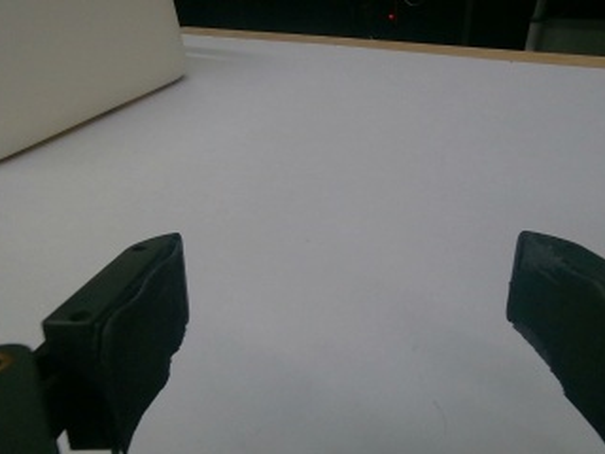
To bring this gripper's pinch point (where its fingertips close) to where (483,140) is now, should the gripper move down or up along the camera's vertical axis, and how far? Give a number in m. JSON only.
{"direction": "up", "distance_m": 0.067}

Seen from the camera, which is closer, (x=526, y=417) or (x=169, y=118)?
(x=526, y=417)

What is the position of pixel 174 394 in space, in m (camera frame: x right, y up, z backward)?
(-0.049, -0.065, -0.160)

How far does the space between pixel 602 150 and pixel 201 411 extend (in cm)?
28.0

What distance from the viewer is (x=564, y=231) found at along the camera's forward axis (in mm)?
205

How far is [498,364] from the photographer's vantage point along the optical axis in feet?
0.50

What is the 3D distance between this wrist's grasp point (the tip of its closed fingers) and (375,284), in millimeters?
85

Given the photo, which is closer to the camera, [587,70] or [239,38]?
[587,70]

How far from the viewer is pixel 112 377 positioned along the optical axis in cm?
6.5

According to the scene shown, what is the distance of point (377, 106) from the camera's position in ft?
1.14

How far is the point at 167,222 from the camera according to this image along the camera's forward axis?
0.823 feet

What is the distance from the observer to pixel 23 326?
197mm

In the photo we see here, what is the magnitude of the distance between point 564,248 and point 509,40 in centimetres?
187.2

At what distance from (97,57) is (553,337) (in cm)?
40.4

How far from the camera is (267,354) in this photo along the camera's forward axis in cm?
16.9

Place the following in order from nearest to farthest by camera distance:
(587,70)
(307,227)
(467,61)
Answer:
1. (307,227)
2. (587,70)
3. (467,61)

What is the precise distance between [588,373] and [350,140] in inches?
9.81

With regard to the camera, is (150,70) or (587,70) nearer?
(587,70)

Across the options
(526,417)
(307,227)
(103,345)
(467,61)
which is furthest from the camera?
(467,61)

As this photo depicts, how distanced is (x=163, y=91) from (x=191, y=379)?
0.35 m

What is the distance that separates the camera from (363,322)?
0.18m

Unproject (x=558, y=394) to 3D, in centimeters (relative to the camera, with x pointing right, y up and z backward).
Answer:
(9.0, -5.9, -14.1)

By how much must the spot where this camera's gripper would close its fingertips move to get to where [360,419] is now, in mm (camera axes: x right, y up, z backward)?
(8, -61, -31)

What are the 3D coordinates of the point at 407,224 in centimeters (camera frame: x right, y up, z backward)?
(5.7, 0.2, -22.3)

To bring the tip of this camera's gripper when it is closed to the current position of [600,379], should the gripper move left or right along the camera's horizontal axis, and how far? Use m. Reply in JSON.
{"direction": "right", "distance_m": 0.041}

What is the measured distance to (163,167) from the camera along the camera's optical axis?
12.02 inches

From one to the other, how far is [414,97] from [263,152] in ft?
0.48
